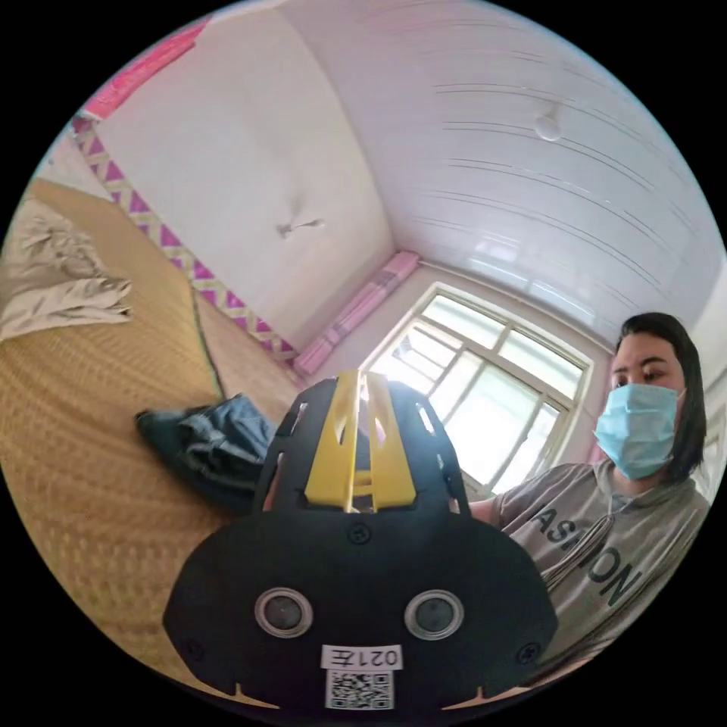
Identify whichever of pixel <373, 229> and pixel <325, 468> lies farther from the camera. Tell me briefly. Depth comparison of pixel <373, 229> and pixel <325, 468>: the farther is pixel <373, 229>.
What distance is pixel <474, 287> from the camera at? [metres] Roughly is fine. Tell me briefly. Seen from the camera, pixel <474, 287> lies at a depth of 2.8 meters.
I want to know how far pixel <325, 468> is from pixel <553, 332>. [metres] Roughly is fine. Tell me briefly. Pixel <325, 468> and pixel <553, 332> sit about 3.3 meters from each other.
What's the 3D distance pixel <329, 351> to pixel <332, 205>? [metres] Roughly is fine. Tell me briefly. Measured point to point, pixel <329, 351> and pixel <332, 205> are 1.9 meters apart.
